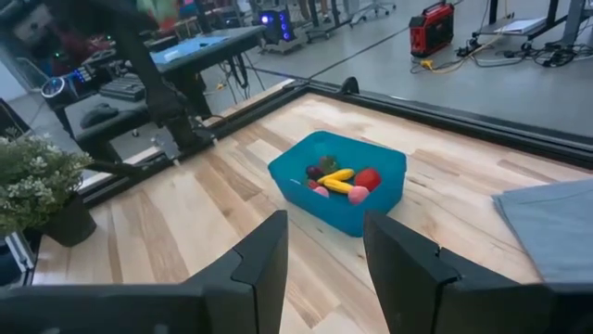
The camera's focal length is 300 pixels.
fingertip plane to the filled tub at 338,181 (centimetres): 35.2
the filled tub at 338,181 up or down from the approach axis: down
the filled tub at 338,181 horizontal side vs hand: right
